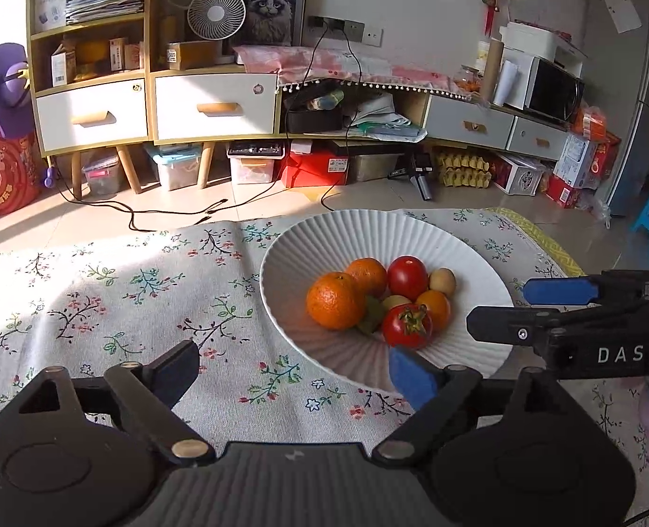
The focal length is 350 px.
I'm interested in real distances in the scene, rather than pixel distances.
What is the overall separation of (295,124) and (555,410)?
3.579 feet

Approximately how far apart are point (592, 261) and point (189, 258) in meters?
1.58

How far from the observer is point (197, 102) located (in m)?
0.90

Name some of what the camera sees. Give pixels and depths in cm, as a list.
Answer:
- floral tablecloth (117, 293): 26.6 cm
- white ribbed plate (469, 251): 32.2 cm

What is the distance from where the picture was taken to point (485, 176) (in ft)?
4.70

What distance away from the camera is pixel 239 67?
89.3 centimetres

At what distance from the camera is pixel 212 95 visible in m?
0.90

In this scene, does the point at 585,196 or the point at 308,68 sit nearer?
the point at 308,68

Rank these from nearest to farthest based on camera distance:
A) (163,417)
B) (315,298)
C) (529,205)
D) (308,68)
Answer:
(163,417) → (315,298) → (308,68) → (529,205)

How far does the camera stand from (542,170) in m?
1.43

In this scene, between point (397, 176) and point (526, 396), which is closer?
point (526, 396)

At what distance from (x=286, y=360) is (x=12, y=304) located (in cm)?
26.4

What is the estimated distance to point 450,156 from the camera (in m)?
1.33

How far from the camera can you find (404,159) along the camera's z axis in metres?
1.27

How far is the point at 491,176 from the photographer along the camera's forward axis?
4.727 ft

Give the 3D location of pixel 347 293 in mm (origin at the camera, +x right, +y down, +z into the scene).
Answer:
(16, 20, 235)

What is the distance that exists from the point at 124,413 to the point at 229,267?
245mm

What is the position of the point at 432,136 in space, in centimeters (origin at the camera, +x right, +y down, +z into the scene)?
(40.8, -47.2, 120.8)
